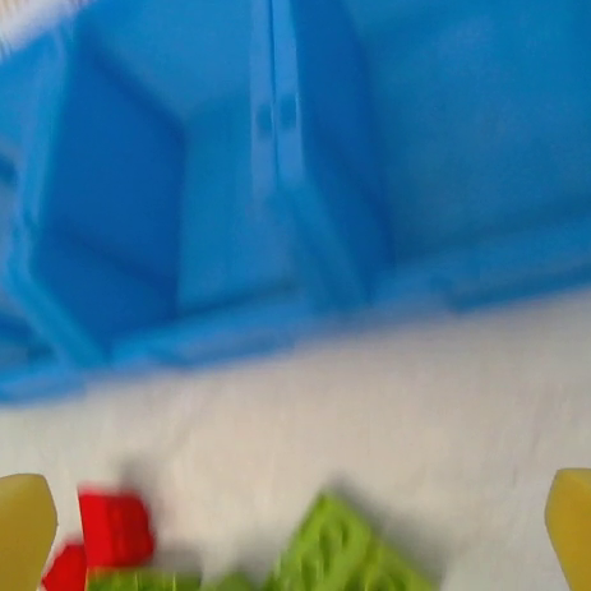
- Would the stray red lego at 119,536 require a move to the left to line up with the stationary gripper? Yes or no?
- no
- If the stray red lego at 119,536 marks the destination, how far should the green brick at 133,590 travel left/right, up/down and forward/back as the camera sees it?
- 1.0 cm to the left, 2.5 cm up and 0.8 cm forward
